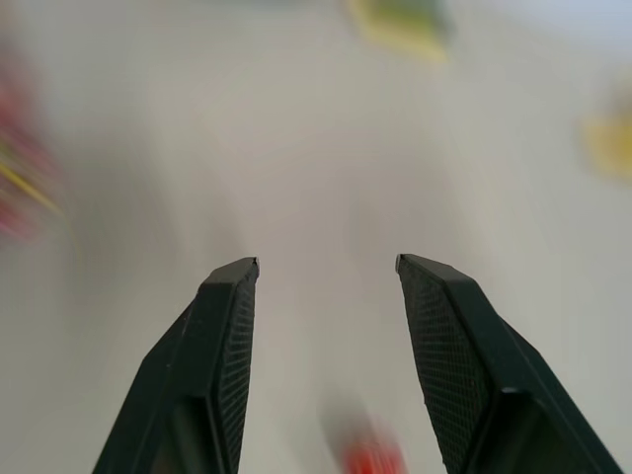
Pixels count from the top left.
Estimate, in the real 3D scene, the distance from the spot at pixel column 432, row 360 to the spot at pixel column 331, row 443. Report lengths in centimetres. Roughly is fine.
11

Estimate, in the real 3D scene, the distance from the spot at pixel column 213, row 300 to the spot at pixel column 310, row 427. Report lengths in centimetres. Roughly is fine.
12

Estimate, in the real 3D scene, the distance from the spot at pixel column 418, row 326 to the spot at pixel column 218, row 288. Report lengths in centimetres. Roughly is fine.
5

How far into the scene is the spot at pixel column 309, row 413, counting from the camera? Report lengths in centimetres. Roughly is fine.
17

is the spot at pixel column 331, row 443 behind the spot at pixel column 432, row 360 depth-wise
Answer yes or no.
Yes

